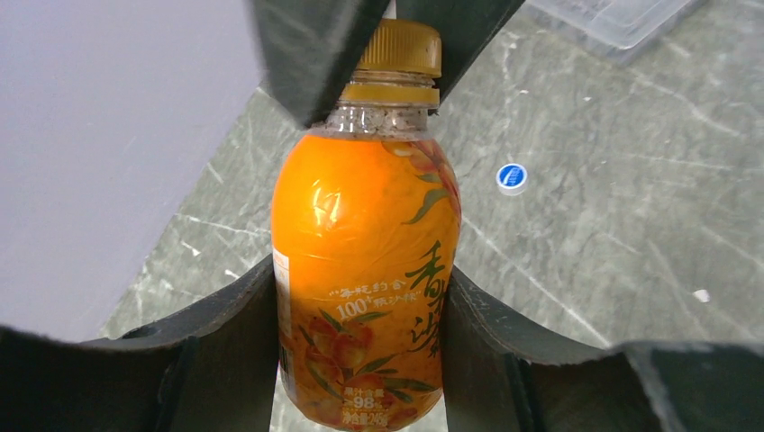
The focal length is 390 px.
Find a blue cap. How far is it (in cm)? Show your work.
Location: (510, 175)
Edge pixels: (495, 179), (526, 179)
Size in the image = 526 − 495 = 31 px
True size ≈ 3.0 cm
Depth = focal length × true size / size in the image = 390 × 3.0 / 31 = 37.7 cm
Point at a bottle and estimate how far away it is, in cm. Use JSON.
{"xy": [367, 211], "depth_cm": 9.8}
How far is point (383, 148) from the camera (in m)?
0.102
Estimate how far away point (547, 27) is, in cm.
46.6
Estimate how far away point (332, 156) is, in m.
0.102
